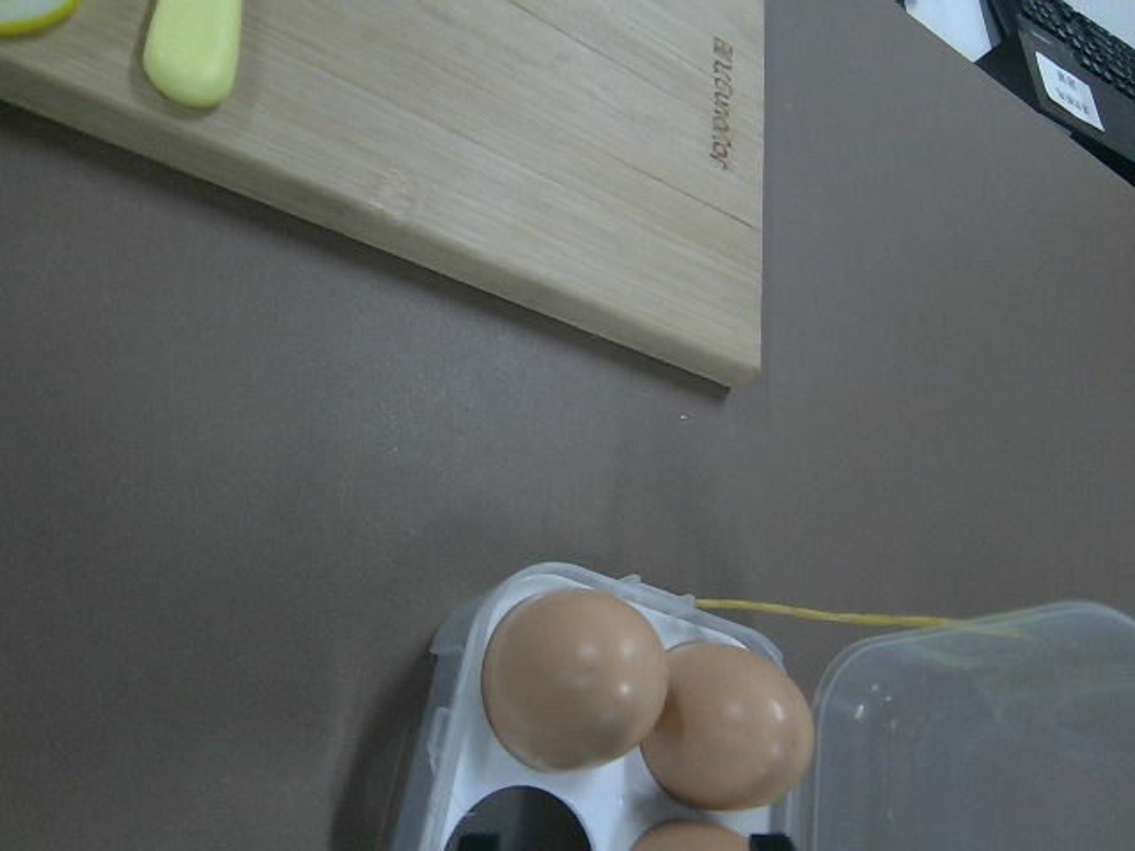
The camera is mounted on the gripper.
How wide does the egg at <573, 672> measure? Tell me briefly.
My estimate is 4.3 centimeters.
Find the distance between the egg at <573, 672> and the camera. Tell me briefly.
The egg at <573, 672> sits about 18.4 centimeters away.
